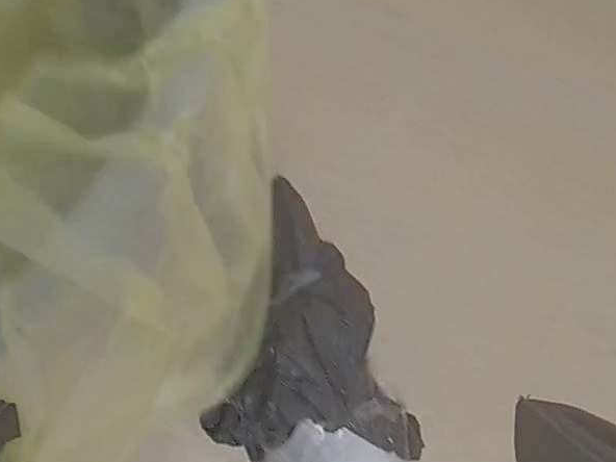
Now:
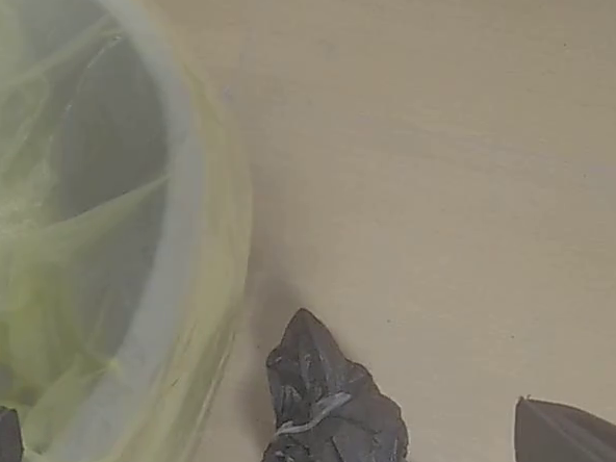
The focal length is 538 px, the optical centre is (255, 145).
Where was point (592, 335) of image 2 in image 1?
[555, 252]
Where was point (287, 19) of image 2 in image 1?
out of view
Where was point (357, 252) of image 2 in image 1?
[332, 134]
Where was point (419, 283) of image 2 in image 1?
[392, 174]
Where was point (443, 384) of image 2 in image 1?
[405, 279]
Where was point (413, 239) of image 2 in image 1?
[391, 129]
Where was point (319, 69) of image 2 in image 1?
out of view
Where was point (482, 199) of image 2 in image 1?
[464, 100]
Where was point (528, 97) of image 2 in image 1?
[522, 7]
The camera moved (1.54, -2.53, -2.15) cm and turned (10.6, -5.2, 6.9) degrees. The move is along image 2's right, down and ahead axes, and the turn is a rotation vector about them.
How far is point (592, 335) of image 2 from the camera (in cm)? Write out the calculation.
Match in image 1: (555, 252)
Lens distortion: too large to triangulate
Estimated depth ≈ 33.4 cm
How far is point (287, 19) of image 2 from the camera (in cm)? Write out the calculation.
Match in image 1: out of view, so can't triangulate
Estimated depth ≈ 48.6 cm
